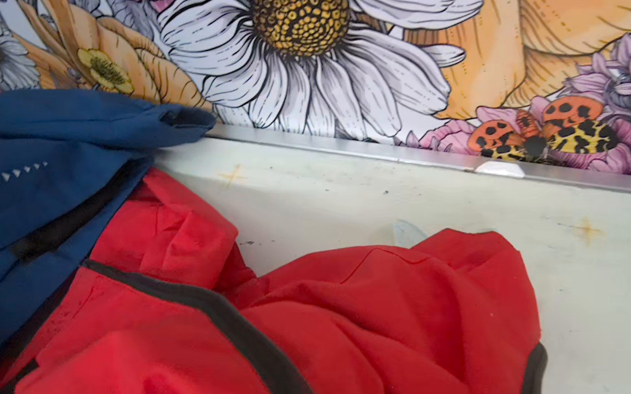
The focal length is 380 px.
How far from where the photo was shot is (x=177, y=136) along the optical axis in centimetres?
42.9

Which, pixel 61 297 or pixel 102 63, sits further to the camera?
pixel 102 63

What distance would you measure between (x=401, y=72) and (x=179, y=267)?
268 millimetres

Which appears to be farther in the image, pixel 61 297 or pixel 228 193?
pixel 228 193

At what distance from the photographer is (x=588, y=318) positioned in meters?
0.276

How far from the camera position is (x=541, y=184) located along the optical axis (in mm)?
363

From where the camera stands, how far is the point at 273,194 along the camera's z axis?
418 mm

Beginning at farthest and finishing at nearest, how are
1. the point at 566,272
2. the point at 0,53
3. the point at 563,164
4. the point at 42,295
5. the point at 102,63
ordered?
1. the point at 0,53
2. the point at 102,63
3. the point at 563,164
4. the point at 42,295
5. the point at 566,272

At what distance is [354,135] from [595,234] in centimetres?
28.6

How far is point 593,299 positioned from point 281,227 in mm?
296

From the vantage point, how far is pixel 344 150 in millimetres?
461

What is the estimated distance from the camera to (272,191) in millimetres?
422

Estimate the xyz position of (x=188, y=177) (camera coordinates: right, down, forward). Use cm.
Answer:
(-13.6, -1.8, 45.6)

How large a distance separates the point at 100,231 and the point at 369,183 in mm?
254

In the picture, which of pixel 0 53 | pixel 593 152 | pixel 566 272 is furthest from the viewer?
pixel 0 53

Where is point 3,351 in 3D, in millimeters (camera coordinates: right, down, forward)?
(-235, 113, 333)

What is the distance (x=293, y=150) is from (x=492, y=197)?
23.0cm

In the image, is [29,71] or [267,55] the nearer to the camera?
[267,55]

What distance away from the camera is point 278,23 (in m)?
0.395

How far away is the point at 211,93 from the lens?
1.641 feet

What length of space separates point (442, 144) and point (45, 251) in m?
0.397

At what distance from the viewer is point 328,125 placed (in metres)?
0.473

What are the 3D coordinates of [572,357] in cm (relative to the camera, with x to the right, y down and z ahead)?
(20.4, 12.0, 26.2)
